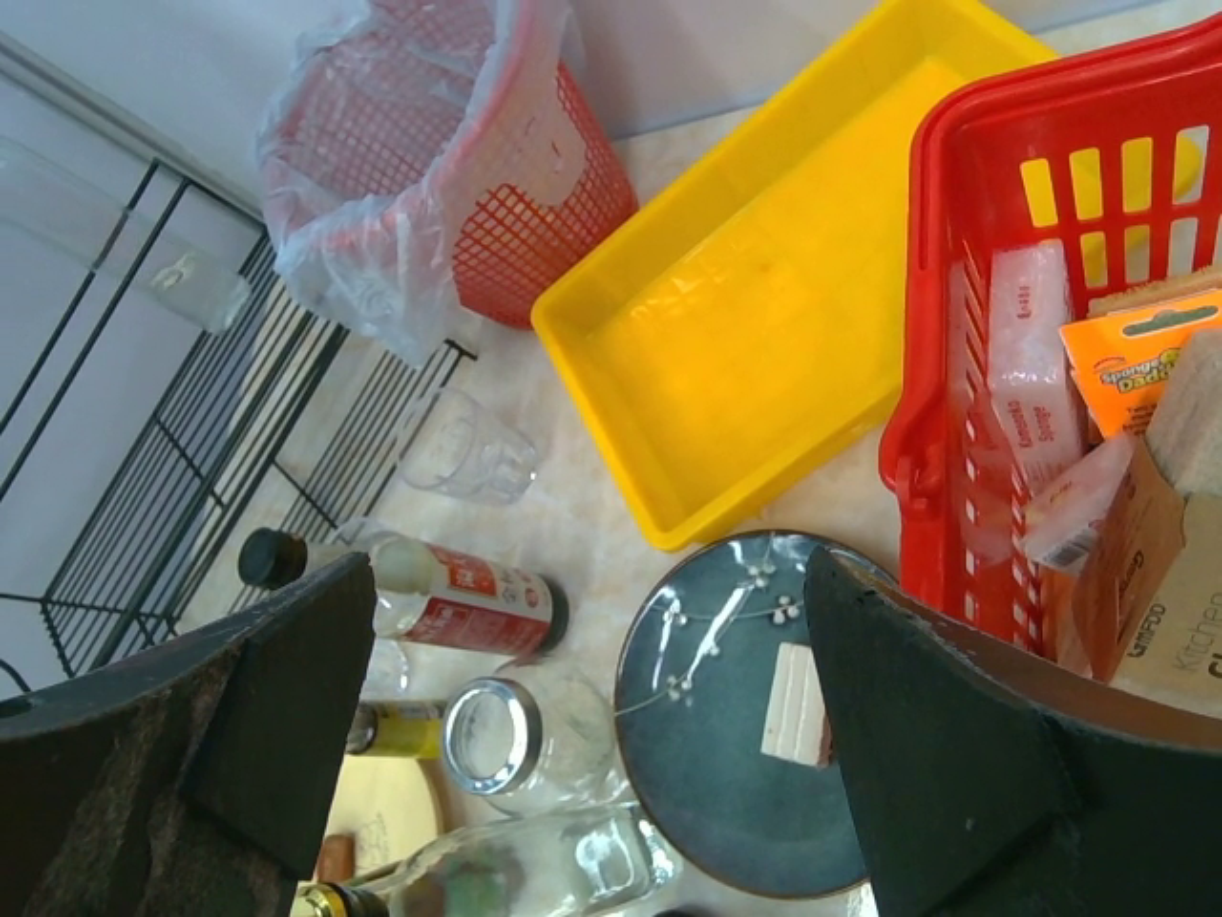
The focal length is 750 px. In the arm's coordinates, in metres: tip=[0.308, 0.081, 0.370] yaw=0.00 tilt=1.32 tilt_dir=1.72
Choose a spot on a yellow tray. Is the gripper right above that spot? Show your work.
Yellow tray: at (722, 342)
Going straight down, the gripper lands at: (906, 709)
Error right in the picture: about -0.093 m
Error up in the picture: about 0.272 m
Picture right, in the arm's axes = (cos(yaw), sin(yaw)) = (cos(0.00), sin(0.00)) = (1.000, 0.000)
Picture up, in the arm's axes = (-sin(yaw), cos(yaw)) = (0.000, 1.000)
Move = error right * picture right + error up * picture up = -0.093 * (1.000, 0.000) + 0.272 * (0.000, 1.000) = (-0.093, 0.272) m
Goal = tip + move = (0.308, 0.081) + (-0.093, 0.272) = (0.215, 0.353) m
Distance to move = sqrt((-0.093)^2 + 0.272^2) = 0.287 m
Lined up (within 0.02 m)? 0.287 >= 0.02, so no
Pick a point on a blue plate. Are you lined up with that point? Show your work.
Blue plate: at (760, 820)
Going straight down, the gripper lands at: (906, 709)
Error right in the picture: about -0.091 m
Error up in the picture: about -0.060 m
Picture right, in the arm's axes = (cos(yaw), sin(yaw)) = (cos(0.00), sin(0.00)) = (1.000, 0.000)
Picture up, in the arm's axes = (-sin(yaw), cos(yaw)) = (0.000, 1.000)
Move = error right * picture right + error up * picture up = -0.091 * (1.000, 0.000) + (-0.060) * (0.000, 1.000) = (-0.091, -0.060) m
Goal = tip + move = (0.308, 0.081) + (-0.091, -0.060) = (0.217, 0.021) m
Distance to move = sqrt((-0.091)^2 + (-0.060)^2) = 0.109 m
Lined up (within 0.02 m)? 0.109 >= 0.02, so no
